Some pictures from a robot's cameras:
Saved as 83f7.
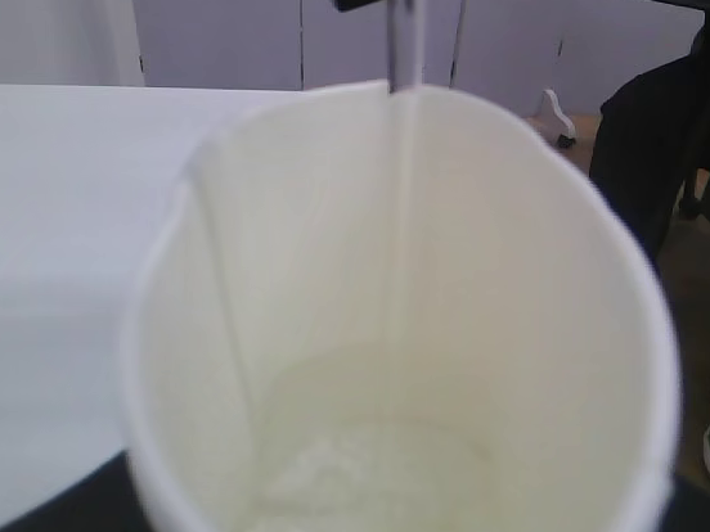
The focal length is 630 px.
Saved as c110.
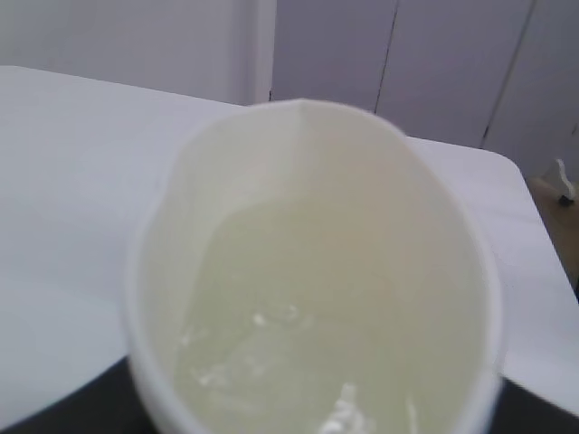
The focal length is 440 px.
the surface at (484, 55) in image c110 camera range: 146.1 cm
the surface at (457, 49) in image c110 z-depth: 143.6 cm
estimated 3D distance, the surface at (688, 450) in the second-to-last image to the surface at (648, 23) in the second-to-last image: 125.3 cm
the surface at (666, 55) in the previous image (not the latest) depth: 187.0 cm
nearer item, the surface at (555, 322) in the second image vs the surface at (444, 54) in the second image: the surface at (555, 322) in the second image
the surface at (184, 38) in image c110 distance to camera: 90.1 cm
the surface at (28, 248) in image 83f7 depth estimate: 30.2 cm
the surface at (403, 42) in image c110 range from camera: 140.9 cm
